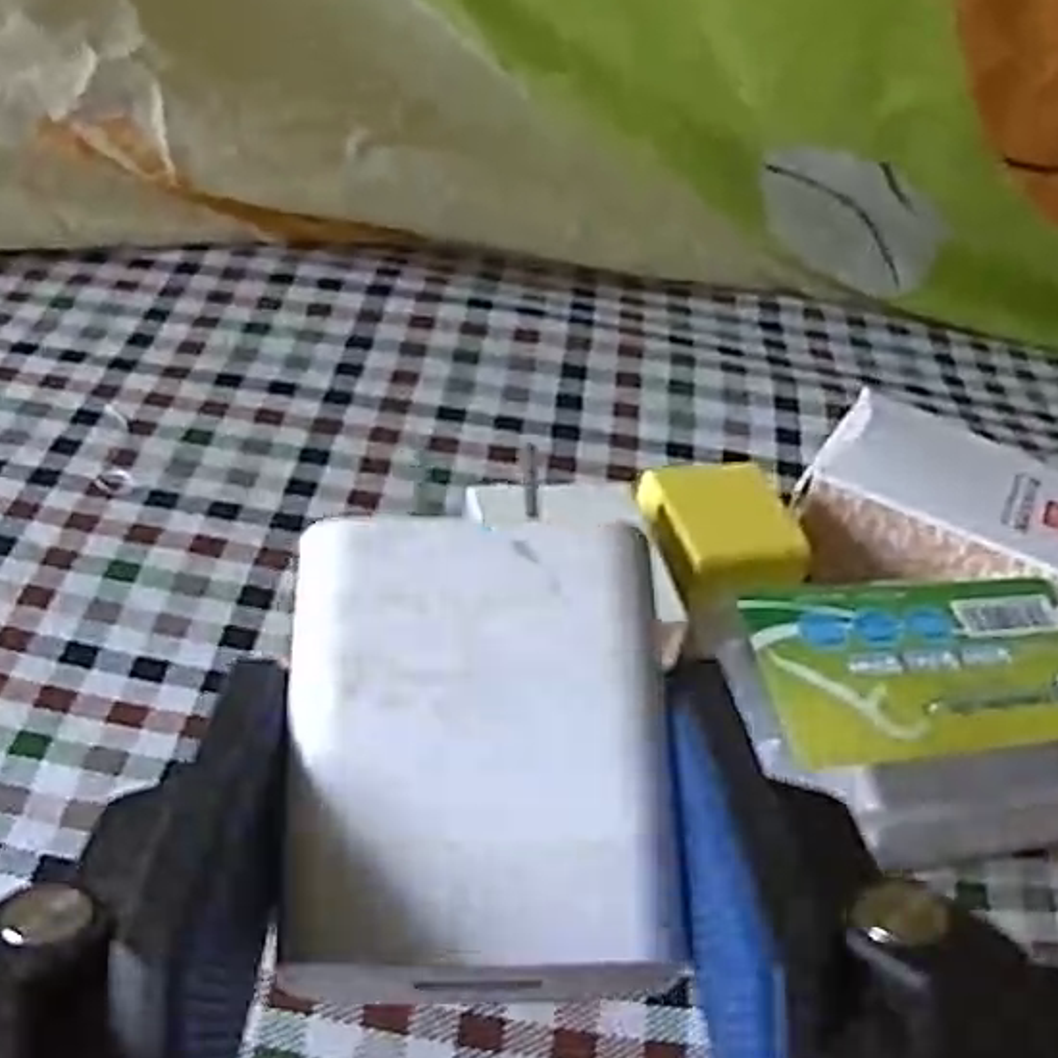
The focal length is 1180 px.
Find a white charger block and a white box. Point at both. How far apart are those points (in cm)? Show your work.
White charger block: at (481, 839), depth ≈ 10.0 cm
White box: at (897, 501), depth ≈ 23.7 cm
Offset across the image ≈ 9.1 cm
Depth offset = 23.7 - 10.0 = 13.7 cm
Distance = √(offset across the image² + depth offset²) = √(9.1² + 13.7²) = 16.4 cm
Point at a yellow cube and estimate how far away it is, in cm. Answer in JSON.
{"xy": [726, 535], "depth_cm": 21.7}
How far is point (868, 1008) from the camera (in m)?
0.072
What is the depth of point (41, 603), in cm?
21.9
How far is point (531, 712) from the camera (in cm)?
10.8
